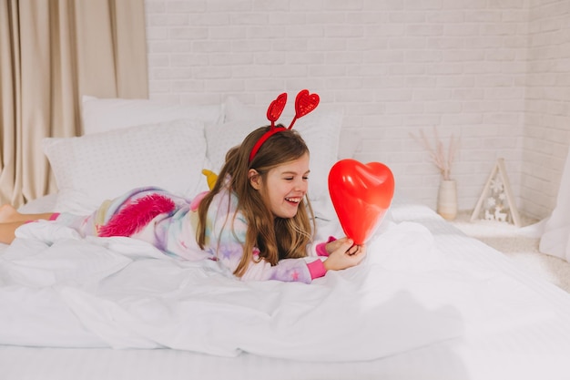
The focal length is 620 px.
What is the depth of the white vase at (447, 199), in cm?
342.4
